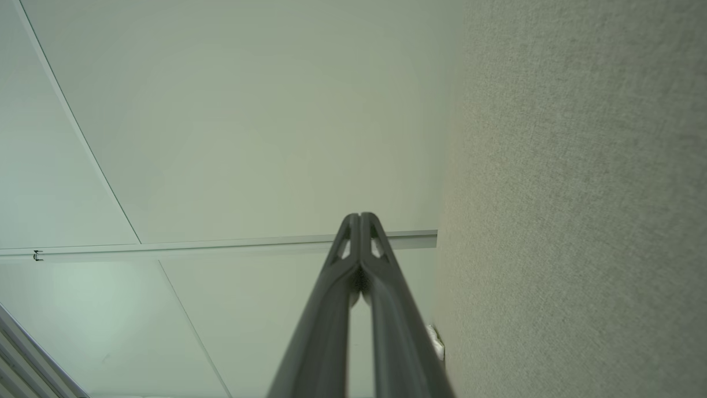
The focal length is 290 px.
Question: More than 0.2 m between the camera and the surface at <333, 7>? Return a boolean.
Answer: true

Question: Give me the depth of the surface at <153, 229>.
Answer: It's roughly 0.476 m from the lens.

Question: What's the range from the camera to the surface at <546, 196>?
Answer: Approximately 0.166 m.

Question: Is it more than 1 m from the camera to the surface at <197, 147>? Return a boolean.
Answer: false

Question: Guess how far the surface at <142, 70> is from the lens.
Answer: The camera is 0.357 m from the surface at <142, 70>.

